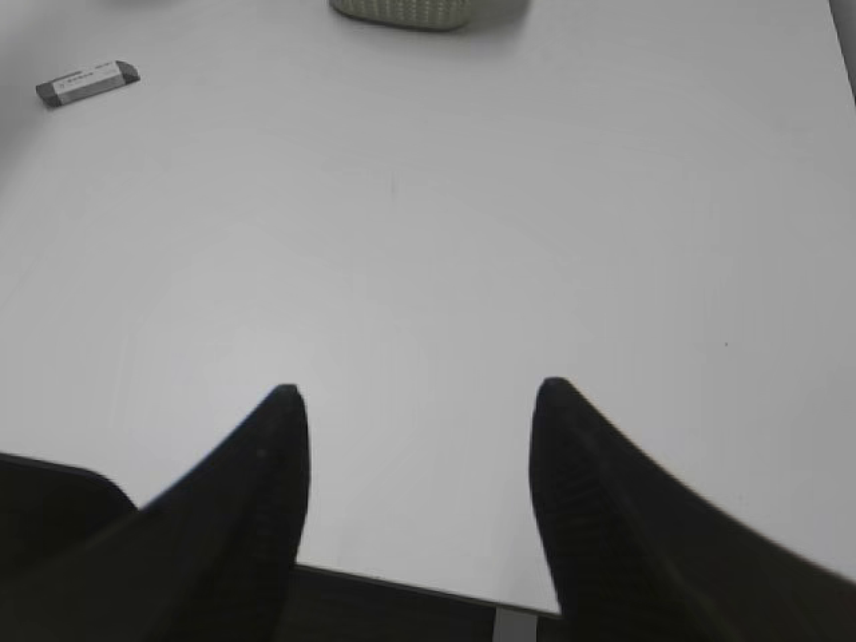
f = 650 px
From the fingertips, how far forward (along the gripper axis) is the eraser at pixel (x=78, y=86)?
36.7 centimetres
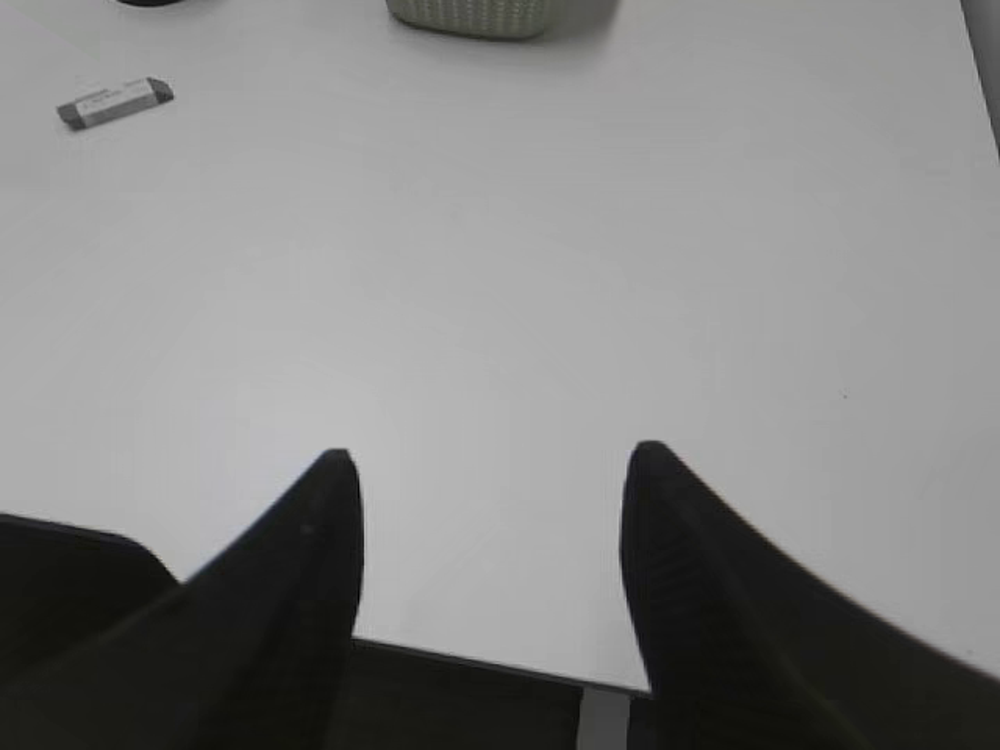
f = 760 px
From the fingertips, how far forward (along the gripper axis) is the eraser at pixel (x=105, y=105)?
38.0 centimetres
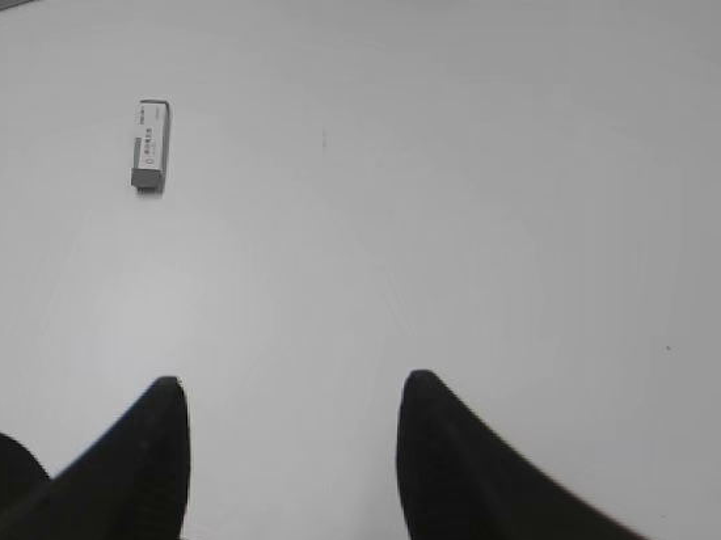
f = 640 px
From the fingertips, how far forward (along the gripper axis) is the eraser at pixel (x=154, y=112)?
28.2 centimetres
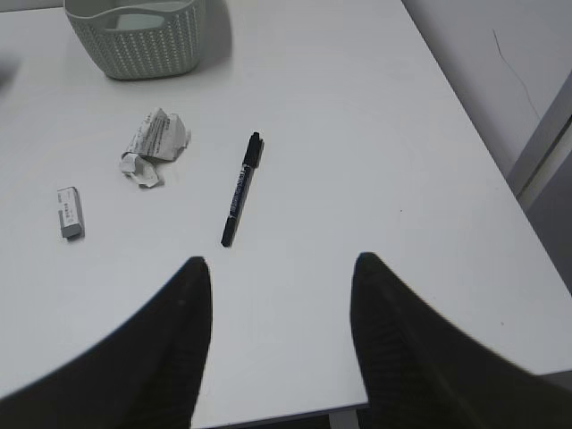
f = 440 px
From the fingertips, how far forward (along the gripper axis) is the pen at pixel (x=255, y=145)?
32.7 centimetres
